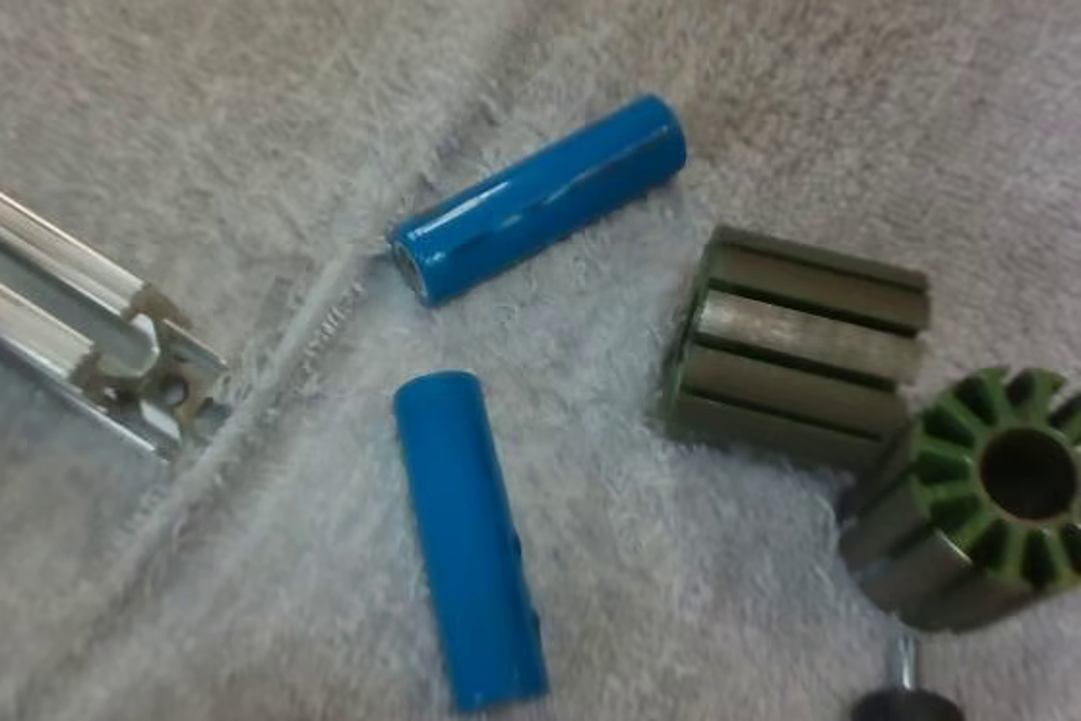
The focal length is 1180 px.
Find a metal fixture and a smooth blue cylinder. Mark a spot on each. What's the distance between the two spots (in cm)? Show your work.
Metal fixture: pixel (795, 349), depth ≈ 21.3 cm
Smooth blue cylinder: pixel (471, 547), depth ≈ 22.2 cm
Gap in the image plane ≈ 6.9 cm
Depth gap = 22.2 - 21.3 = 0.9 cm
Total distance = √(gap in the image plane² + depth gap²) = √(6.9² + 0.9²) = 7.0 cm
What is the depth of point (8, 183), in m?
0.260
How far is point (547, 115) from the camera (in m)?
0.269
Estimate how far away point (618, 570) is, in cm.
23.6
